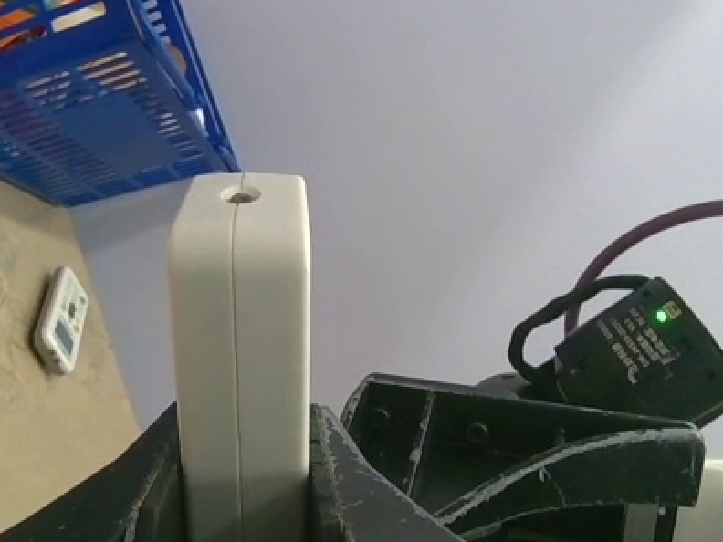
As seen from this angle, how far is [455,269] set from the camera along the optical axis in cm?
84.3

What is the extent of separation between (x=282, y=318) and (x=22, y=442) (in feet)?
1.638

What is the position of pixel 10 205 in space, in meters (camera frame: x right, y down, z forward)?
(-0.335, -0.063, 0.650)

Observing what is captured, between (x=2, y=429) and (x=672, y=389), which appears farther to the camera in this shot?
(x=2, y=429)

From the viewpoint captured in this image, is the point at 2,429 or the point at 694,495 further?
the point at 2,429

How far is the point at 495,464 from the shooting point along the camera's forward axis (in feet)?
0.700

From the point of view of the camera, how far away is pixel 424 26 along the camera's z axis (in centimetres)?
87.9

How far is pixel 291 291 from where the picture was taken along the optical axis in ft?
0.320

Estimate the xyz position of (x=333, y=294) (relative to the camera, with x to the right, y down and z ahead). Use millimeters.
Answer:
(-35, 29, 843)

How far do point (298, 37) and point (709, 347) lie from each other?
2.340 ft

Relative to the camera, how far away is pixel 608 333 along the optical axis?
292mm

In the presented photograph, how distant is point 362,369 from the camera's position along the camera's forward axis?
831 mm

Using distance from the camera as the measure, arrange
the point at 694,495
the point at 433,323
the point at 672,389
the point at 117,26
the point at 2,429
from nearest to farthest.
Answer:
the point at 694,495 < the point at 672,389 < the point at 117,26 < the point at 2,429 < the point at 433,323

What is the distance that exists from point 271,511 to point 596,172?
0.809 m

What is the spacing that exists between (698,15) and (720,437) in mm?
483

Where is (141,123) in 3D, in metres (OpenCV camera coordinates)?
(-0.191, -0.128, 0.605)

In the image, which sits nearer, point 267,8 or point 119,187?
point 119,187

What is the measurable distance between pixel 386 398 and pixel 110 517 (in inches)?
5.82

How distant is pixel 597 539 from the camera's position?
22.8cm

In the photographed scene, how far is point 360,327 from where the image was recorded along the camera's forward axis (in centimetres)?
83.8

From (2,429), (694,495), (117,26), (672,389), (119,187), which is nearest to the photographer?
(694,495)

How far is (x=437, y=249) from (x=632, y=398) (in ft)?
1.860

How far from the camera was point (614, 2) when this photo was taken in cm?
87.6
